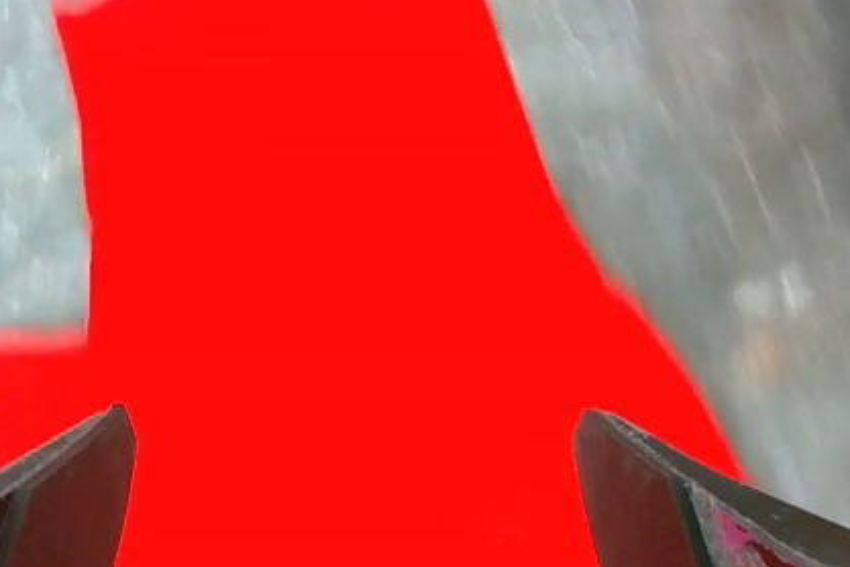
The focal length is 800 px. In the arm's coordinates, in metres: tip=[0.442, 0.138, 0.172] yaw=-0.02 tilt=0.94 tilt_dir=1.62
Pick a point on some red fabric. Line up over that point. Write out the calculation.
Red fabric: at (359, 329)
Where the gripper would land: (396, 405)
Error right in the image ≈ -0.014 m
Error up in the image ≈ 0.029 m
Image right, in the arm's axes = (cos(yaw), sin(yaw)) = (cos(-0.02), sin(-0.02)) = (1.000, -0.020)
Image up, in the arm's axes = (-sin(yaw), cos(yaw)) = (0.020, 1.000)
Move = error right · image right + error up · image up = -0.014 · (1.000, -0.020) + 0.029 · (0.020, 1.000) = (-0.013, 0.029) m
Target = tip + move = (0.442, 0.138) + (-0.013, 0.029) = (0.429, 0.167) m
Distance to move = √((-0.013)² + 0.029²) = 0.032 m
Lined up before the move (within 0.02 m)? 0.032 ≥ 0.02, so no
